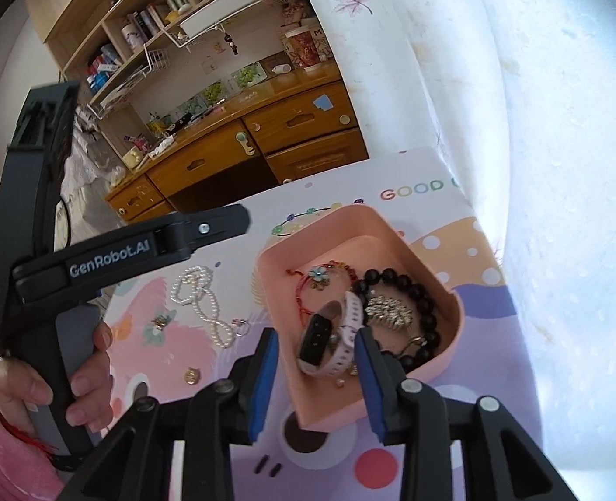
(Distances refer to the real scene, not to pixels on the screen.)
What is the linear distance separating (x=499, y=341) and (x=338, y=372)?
133mm

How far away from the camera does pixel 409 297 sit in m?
0.215

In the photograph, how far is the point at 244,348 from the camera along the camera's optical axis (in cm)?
25.9

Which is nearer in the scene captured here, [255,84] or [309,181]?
[309,181]

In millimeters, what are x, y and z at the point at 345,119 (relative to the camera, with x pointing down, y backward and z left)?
(-393, -731, -109)

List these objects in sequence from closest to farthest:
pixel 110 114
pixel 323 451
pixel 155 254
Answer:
1. pixel 155 254
2. pixel 323 451
3. pixel 110 114

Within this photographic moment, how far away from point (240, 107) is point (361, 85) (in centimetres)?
52.1

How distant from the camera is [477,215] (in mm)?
251

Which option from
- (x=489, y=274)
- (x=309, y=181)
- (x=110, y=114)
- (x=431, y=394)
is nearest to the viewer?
(x=431, y=394)

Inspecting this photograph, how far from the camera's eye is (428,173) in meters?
0.319

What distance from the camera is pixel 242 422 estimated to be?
61mm

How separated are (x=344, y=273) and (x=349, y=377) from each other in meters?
0.105

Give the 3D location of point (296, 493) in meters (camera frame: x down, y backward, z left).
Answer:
(0.191, -0.146, 0.011)

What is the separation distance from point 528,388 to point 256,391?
0.198 meters

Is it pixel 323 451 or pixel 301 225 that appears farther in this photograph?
pixel 301 225

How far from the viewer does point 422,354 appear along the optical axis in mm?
170

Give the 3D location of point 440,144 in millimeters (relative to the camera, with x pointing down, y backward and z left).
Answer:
(-144, -305, -174)

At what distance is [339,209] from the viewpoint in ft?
0.877

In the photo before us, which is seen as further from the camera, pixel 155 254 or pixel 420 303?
pixel 420 303

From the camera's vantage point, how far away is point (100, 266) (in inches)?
3.18

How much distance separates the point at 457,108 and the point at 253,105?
66.5 centimetres

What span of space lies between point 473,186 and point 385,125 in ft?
0.741

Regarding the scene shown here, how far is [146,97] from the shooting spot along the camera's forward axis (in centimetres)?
112.3
